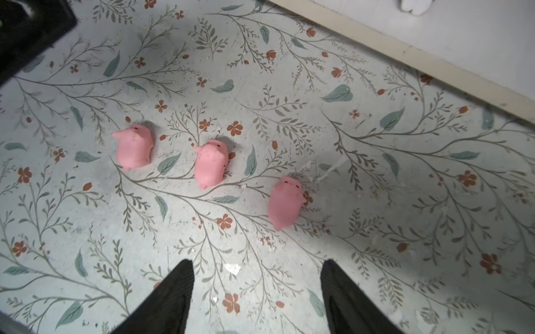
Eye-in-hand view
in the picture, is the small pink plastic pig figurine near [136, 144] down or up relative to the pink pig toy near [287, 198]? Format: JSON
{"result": "up"}

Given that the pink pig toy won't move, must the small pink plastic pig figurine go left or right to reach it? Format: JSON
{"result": "right"}

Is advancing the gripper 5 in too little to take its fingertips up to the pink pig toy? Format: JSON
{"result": false}

